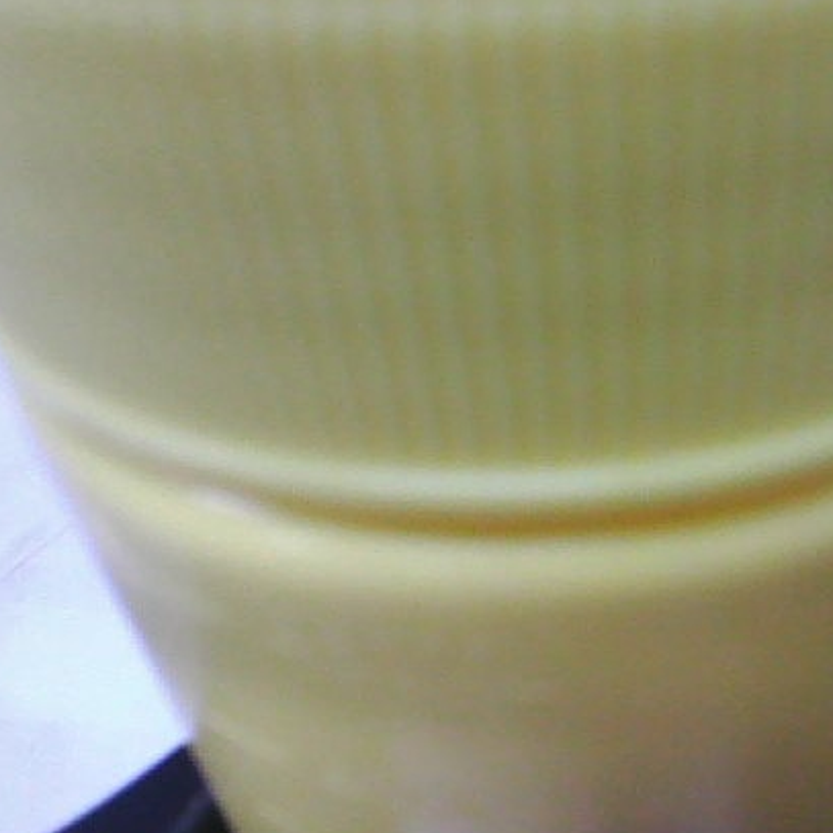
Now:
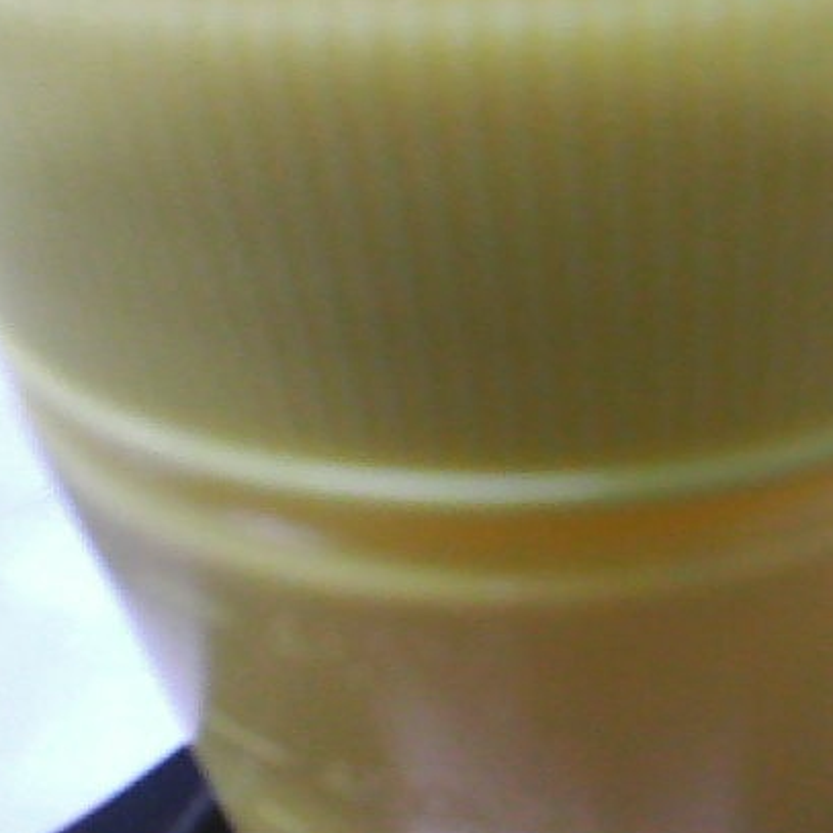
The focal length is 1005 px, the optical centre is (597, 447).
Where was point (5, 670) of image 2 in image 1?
[20, 804]
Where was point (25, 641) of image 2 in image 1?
[35, 766]
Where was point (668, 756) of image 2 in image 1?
moved
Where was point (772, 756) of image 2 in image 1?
on the gripper
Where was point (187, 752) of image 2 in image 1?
on the gripper
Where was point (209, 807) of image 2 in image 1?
on the gripper
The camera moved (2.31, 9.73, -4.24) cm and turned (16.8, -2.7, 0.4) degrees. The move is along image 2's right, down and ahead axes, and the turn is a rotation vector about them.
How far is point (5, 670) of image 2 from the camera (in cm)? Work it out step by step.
Same point in image 1: (20, 804)
Lens distortion: small
Without the rotation = (20, 804) rotated by (-16.8, 2.7, -0.4) degrees = (-4, 1174)
Parallax in y = 1174 - 670 = 504 px
Pixels from centre = 1174 - 447 = 727 px
Depth = (focal length * move down - pixels from centre * move ahead) / parallax = (1005 * 9.73 - 727 * (-4.24)) / 504 = (9778.65 - (-3082.48)) / 504 = 12861.13 / 504 = 25.5 cm
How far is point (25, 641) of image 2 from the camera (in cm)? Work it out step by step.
Same point in image 1: (35, 766)
Lens distortion: small
Without the rotation = (35, 766) rotated by (-16.8, 2.7, -0.4) degrees = (20, 1125)
Parallax in y = 1125 - 641 = 484 px
Pixels from centre = 1125 - 447 = 678 px
Depth = (focal length * move down - pixels from centre * move ahead) / parallax = (1005 * 9.73 - 678 * (-4.24)) / 484 = (9778.65 - (-2874.72)) / 484 = 12653.37 / 484 = 26.1 cm
